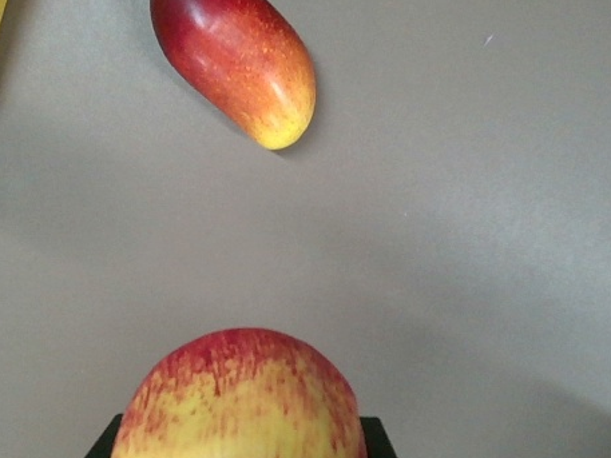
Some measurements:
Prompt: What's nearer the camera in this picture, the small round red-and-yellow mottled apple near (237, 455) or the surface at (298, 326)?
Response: the small round red-and-yellow mottled apple near (237, 455)

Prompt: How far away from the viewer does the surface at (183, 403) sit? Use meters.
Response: 0.114 m

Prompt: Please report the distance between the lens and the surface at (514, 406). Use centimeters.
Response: 39.8 cm

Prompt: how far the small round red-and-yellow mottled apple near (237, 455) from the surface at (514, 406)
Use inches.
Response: 13.9 in

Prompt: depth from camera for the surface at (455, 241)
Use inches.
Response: 14.5 in

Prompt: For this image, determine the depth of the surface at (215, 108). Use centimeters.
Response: 34.0 cm

